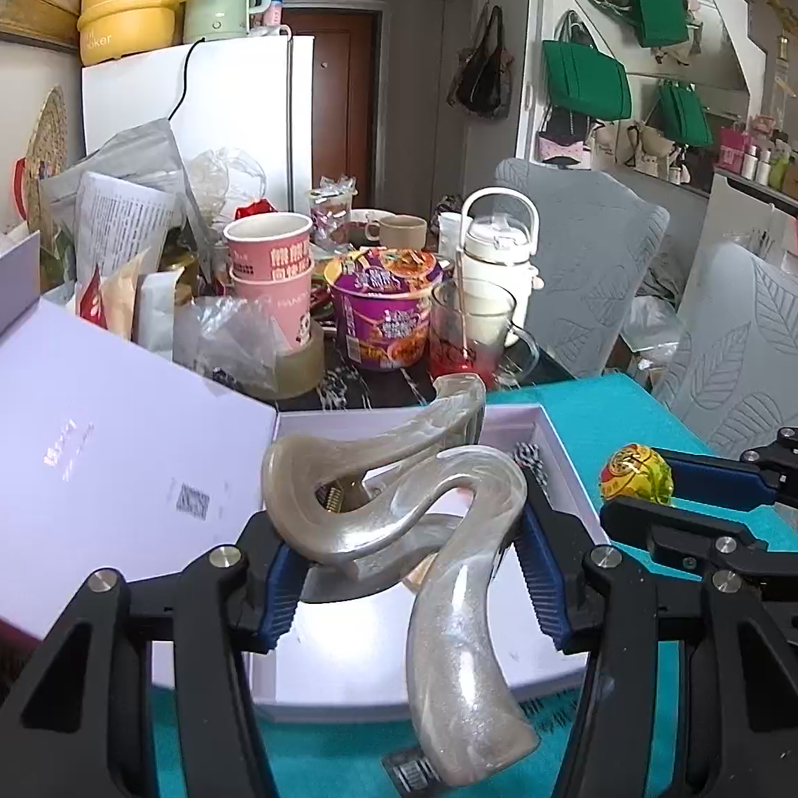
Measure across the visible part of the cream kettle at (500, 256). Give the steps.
True size ~ 9.1 cm
Opposite edges: (460, 259), (534, 254)
Size in pixels = sqrt((534 - 460)**2 + (259 - 254)**2) = 74 px
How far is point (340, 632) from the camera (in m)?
0.237
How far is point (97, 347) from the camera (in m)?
0.250
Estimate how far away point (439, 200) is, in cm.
290.3
